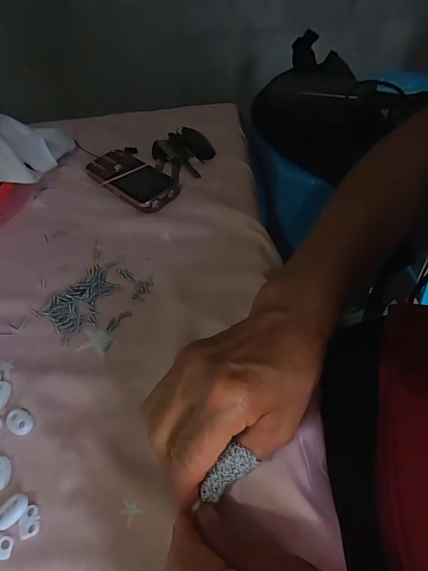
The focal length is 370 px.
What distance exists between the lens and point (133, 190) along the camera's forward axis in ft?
1.373

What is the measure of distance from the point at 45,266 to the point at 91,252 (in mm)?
46

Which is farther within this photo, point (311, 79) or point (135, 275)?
point (311, 79)

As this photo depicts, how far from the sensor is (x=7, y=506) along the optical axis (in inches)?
8.92

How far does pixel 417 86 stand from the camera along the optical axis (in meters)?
0.587

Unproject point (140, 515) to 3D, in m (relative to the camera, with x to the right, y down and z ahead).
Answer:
(-0.046, 0.143, 0.220)

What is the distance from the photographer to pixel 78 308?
33.5 centimetres

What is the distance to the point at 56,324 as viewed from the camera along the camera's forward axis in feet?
1.071

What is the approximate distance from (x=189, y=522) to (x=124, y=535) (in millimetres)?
54

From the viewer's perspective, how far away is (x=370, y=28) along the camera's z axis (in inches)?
29.80

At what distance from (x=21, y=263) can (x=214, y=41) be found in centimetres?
59.7

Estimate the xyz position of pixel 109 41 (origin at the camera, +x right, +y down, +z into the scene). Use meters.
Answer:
(-0.212, -0.493, 0.806)

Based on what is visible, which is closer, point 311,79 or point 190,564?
point 190,564

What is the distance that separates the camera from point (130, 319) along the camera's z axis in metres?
0.323

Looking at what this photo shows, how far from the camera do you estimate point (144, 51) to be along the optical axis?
80.2 centimetres

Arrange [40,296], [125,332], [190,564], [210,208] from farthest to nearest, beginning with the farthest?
[210,208]
[40,296]
[125,332]
[190,564]

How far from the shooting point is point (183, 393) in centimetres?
20.3

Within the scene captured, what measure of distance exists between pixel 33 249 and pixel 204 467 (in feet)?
1.003

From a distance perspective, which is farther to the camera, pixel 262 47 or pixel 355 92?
pixel 262 47

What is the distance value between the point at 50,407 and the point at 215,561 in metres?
0.171

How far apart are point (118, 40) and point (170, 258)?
0.633m

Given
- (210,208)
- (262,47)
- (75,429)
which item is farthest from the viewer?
(262,47)

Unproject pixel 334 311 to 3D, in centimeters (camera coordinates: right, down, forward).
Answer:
(7.7, 1.7, 23.6)
